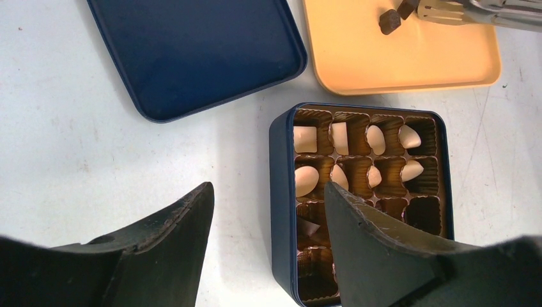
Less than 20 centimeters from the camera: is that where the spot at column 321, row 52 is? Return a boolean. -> false
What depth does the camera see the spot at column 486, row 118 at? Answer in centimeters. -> 40.3 centimeters
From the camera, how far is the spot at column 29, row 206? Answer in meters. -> 0.224 meters
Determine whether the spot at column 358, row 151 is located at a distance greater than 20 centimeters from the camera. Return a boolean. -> true
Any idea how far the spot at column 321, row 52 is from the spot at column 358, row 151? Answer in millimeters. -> 124 millimeters
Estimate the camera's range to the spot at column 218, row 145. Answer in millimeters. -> 277 millimeters
